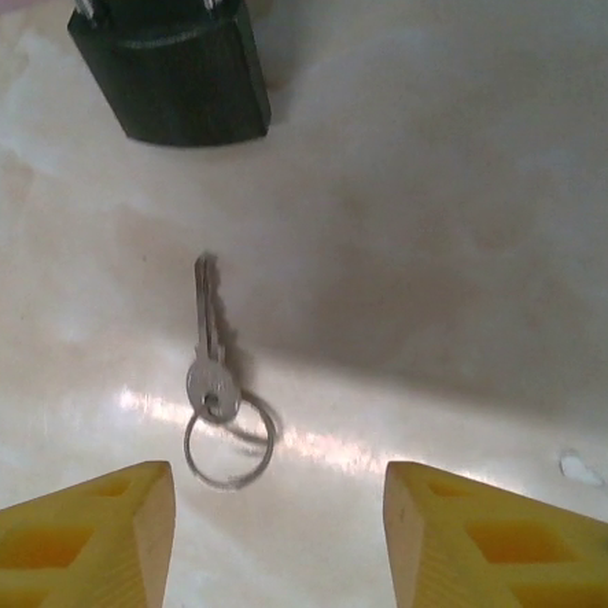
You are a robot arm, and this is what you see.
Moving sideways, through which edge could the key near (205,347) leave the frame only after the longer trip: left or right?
Right.

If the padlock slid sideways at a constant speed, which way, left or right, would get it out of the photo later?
Right.

